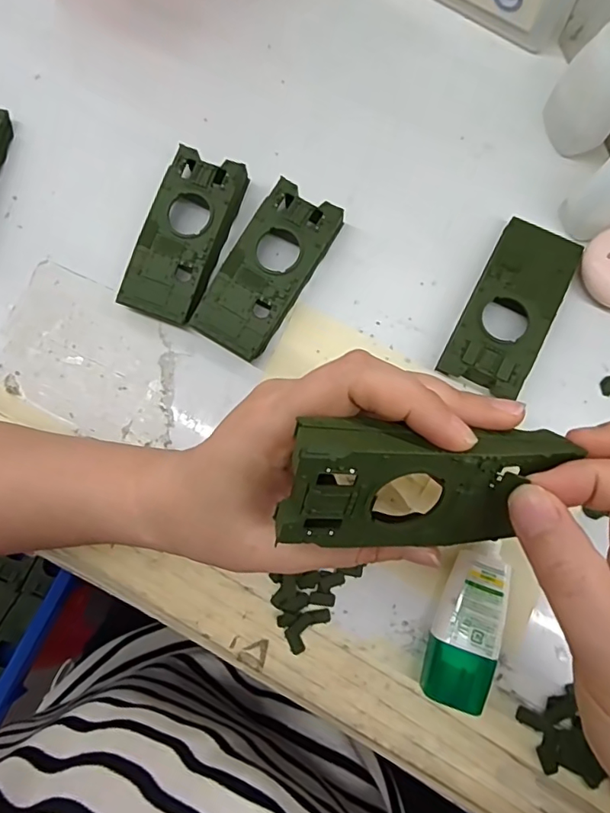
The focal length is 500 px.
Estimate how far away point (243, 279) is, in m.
0.292
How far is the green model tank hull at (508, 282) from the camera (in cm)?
29.3
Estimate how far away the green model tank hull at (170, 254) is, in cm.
30.8
